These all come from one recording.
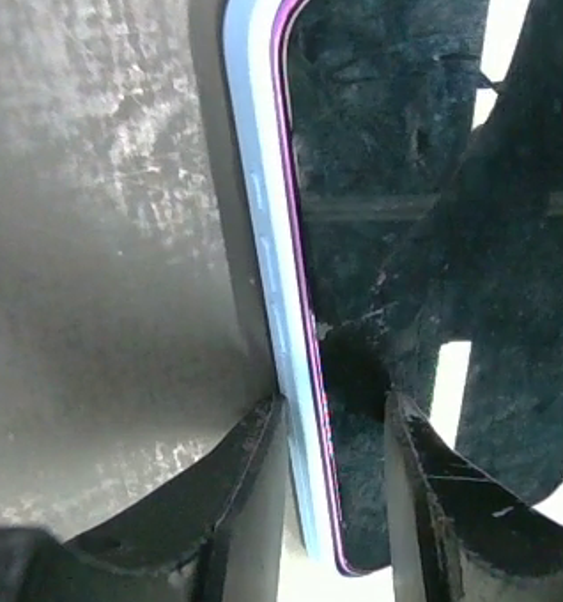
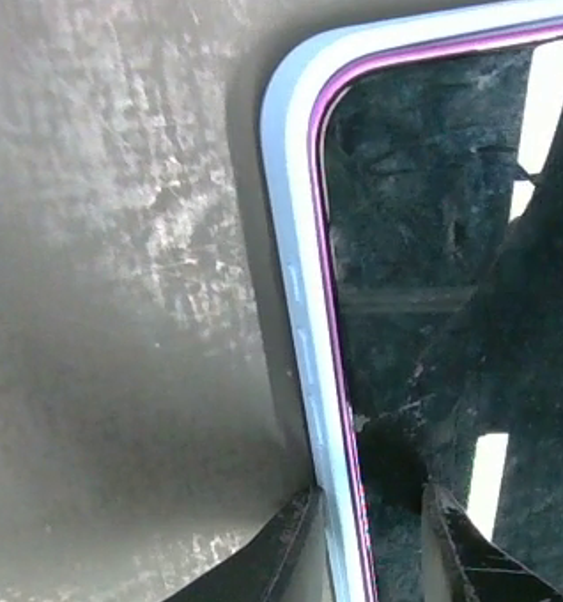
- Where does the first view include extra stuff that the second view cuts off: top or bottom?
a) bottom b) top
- a)
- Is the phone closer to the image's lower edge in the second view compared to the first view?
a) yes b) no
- a)
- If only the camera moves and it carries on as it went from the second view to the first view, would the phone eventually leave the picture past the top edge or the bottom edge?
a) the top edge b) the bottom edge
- a)
